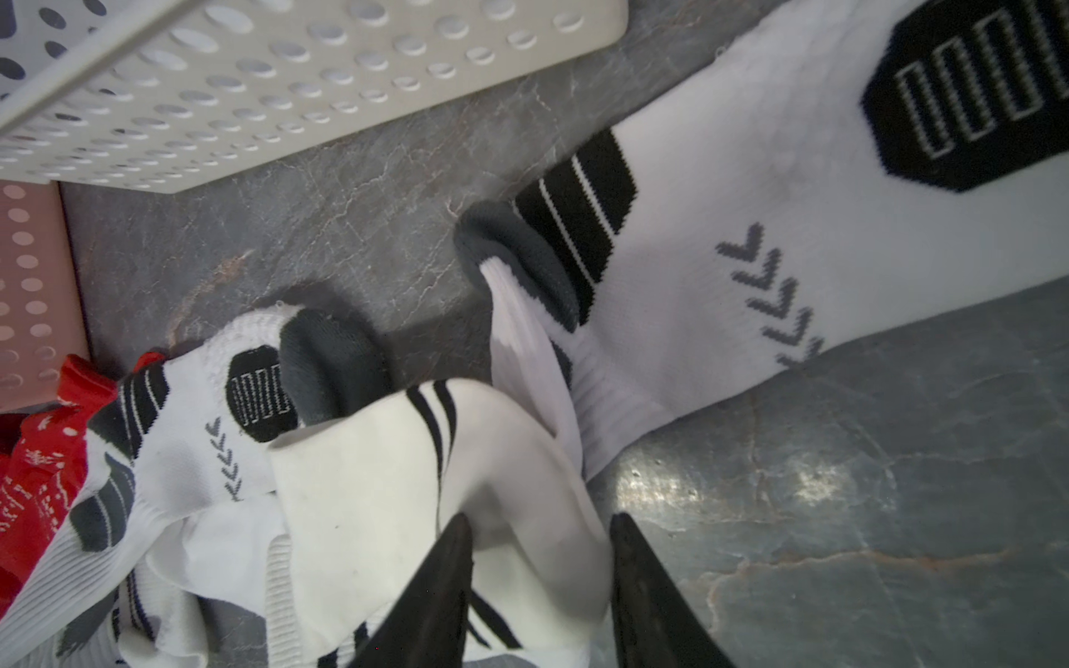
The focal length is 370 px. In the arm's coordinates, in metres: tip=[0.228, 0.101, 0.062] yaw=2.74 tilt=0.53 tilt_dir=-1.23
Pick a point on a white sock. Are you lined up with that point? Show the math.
White sock: at (736, 237)
Where the gripper would land: (539, 538)
Error right in the image: about 0.047 m
Error up in the image: about 0.074 m
Image right, in the arm's axes = (cos(yaw), sin(yaw)) = (cos(2.74), sin(2.74)) = (-0.920, 0.391)
Image up, in the arm's axes = (-sin(yaw), cos(yaw)) = (-0.391, -0.920)
Move = error right * image right + error up * image up = 0.047 * (-0.920, 0.391) + 0.074 * (-0.391, -0.920) = (-0.072, -0.050) m
Goal = tip + move = (0.228, 0.101) + (-0.072, -0.050) = (0.156, 0.051) m
Distance to move = sqrt((-0.072)^2 + (-0.050)^2) = 0.088 m
Lined up (within 0.02 m)? 0.088 >= 0.02, so no
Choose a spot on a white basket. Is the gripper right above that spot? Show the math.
White basket: at (168, 103)
Where the gripper would land: (539, 538)
Error right in the image: about -0.129 m
Error up in the image: about 0.116 m
Image right, in the arm's axes = (cos(yaw), sin(yaw)) = (cos(2.74), sin(2.74)) = (-0.920, 0.391)
Image up, in the arm's axes = (-sin(yaw), cos(yaw)) = (-0.391, -0.920)
Move = error right * image right + error up * image up = -0.129 * (-0.920, 0.391) + 0.116 * (-0.391, -0.920) = (0.073, -0.157) m
Goal = tip + move = (0.228, 0.101) + (0.073, -0.157) = (0.301, -0.056) m
Distance to move = sqrt(0.073^2 + (-0.157)^2) = 0.173 m
Lined up (within 0.02 m)? 0.173 >= 0.02, so no
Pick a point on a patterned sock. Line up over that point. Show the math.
Patterned sock: at (176, 441)
Where the gripper would land: (539, 538)
Error right in the image: about -0.241 m
Error up in the image: about -0.025 m (measured in the arm's xy plane; from this camera angle, the point appears above the landing spot)
Image right, in the arm's axes = (cos(yaw), sin(yaw)) = (cos(2.74), sin(2.74)) = (-0.920, 0.391)
Image up, in the arm's axes = (-sin(yaw), cos(yaw)) = (-0.391, -0.920)
Move = error right * image right + error up * image up = -0.241 * (-0.920, 0.391) + (-0.025) * (-0.391, -0.920) = (0.231, -0.071) m
Goal = tip + move = (0.228, 0.101) + (0.231, -0.071) = (0.459, 0.030) m
Distance to move = sqrt(0.231^2 + (-0.071)^2) = 0.242 m
Lined up before the move (within 0.02 m)? 0.242 >= 0.02, so no
